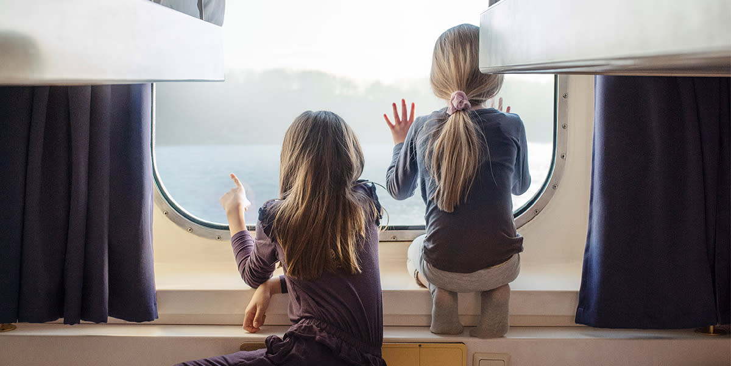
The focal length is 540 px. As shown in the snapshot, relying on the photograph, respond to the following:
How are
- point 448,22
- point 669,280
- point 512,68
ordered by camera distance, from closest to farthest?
point 512,68, point 669,280, point 448,22

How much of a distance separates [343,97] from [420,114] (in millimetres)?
309

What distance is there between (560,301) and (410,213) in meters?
0.64

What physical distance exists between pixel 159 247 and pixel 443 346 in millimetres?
1168

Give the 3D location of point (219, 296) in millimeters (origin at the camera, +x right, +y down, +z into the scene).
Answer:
(-509, 394, 1871)

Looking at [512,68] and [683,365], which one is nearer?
[512,68]

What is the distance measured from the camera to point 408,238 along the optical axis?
2.12 metres

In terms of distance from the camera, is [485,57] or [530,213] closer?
[485,57]

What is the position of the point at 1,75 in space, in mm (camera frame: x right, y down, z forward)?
(-138, -41, 203)

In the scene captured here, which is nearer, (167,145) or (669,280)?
(669,280)

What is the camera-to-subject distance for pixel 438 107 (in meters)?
2.08

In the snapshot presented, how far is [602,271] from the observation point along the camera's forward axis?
1718mm

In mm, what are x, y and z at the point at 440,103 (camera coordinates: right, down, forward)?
(281, -299, 2018)

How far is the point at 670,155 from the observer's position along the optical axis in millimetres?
1690

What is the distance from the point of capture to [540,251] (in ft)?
6.91

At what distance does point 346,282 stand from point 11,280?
3.43ft

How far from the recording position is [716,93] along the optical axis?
166 cm

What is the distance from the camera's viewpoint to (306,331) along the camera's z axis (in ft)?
5.11

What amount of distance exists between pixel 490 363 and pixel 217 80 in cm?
141

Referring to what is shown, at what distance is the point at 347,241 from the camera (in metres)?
1.59

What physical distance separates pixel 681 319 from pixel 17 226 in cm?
210

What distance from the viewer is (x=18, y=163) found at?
1638mm

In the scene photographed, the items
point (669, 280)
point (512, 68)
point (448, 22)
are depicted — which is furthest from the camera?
point (448, 22)
